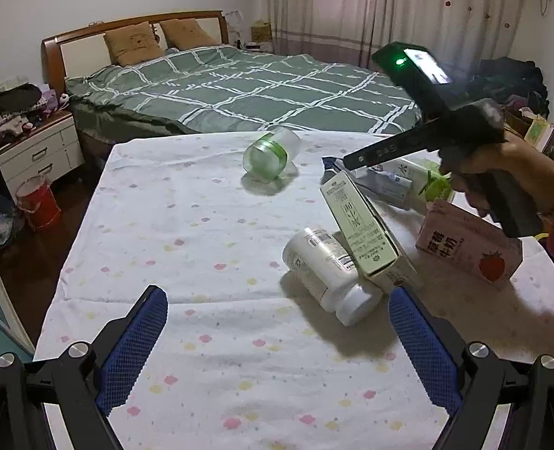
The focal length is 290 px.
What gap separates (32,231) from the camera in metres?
1.25

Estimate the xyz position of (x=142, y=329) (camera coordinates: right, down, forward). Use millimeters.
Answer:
(-47, 37, 89)

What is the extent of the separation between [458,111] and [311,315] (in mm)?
201

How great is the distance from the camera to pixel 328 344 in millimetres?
209

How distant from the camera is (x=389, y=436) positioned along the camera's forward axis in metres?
0.15

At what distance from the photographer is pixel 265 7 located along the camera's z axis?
275.9 centimetres

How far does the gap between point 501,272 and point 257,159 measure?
31.9 cm

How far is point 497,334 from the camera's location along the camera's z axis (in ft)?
0.67

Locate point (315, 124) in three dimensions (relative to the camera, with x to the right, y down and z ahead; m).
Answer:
(0.140, -0.361, 0.988)

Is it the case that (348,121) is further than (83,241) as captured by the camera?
Yes

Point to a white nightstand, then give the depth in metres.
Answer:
[37, 152], 1.231 metres

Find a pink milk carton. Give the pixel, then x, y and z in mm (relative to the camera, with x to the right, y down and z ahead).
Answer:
[472,248], at (202, 27, 249)

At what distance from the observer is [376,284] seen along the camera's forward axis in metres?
0.21

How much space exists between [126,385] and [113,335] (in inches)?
0.66

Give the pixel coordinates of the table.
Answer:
(193, 373)

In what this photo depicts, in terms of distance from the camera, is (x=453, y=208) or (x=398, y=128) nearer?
(x=453, y=208)

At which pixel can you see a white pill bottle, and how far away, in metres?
[327,274], 0.214 metres

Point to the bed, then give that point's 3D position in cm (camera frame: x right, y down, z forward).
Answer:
[240,91], at (-18.4, -66.6, 132.6)

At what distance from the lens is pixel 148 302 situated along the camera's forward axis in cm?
9.5

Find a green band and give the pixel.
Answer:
(270, 157)

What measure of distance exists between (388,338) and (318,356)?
61 millimetres

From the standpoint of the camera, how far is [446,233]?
263 millimetres

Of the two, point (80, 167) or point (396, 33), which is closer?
point (80, 167)
